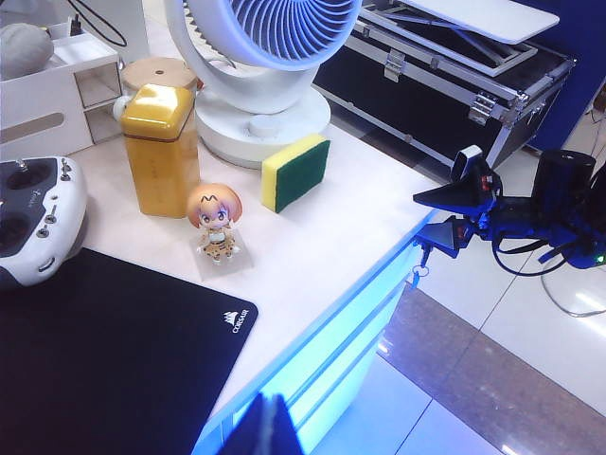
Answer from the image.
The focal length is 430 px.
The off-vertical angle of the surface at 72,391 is 90 degrees.
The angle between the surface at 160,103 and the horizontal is 1 degree.
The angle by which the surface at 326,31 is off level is 60 degrees.
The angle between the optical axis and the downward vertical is 45 degrees.
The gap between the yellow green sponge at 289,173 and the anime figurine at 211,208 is 7.9 centimetres.
